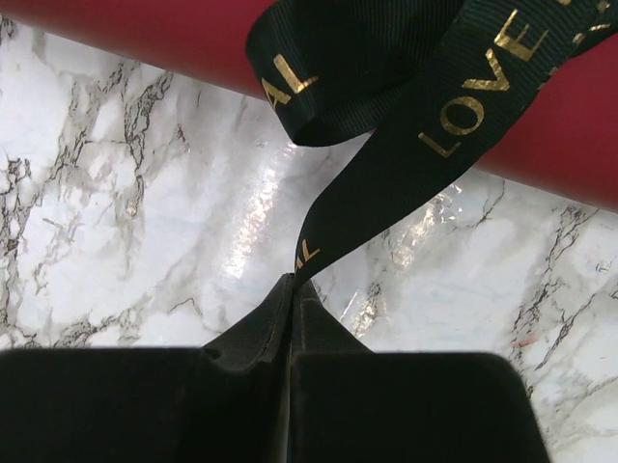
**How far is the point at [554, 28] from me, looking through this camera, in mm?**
77 millimetres.

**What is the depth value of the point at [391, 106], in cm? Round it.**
10 centimetres.

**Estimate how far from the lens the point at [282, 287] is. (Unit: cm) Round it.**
13 centimetres.

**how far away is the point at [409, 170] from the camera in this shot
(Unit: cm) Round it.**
10 centimetres.

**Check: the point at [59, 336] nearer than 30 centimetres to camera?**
Yes.

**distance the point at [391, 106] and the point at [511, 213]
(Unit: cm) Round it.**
10 centimetres.

